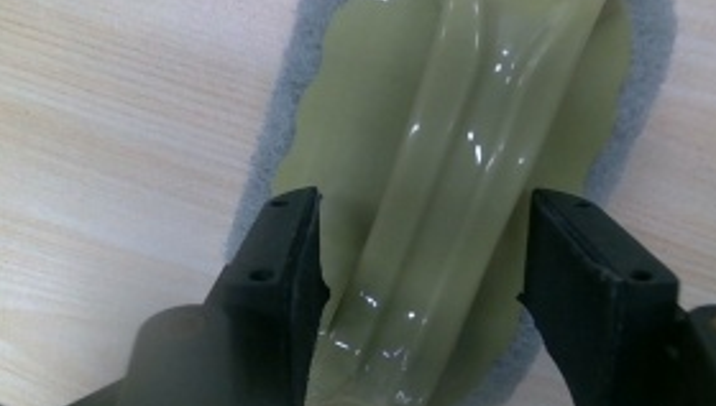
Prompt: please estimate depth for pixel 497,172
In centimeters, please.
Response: Depth: 8.6 centimeters.

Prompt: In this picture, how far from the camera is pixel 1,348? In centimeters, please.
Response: Its depth is about 17.4 centimeters.

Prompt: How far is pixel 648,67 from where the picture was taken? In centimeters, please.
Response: 13.6 centimeters.

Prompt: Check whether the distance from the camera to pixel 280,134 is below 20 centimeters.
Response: Yes

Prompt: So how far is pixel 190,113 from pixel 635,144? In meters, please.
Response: roughly 0.117 meters

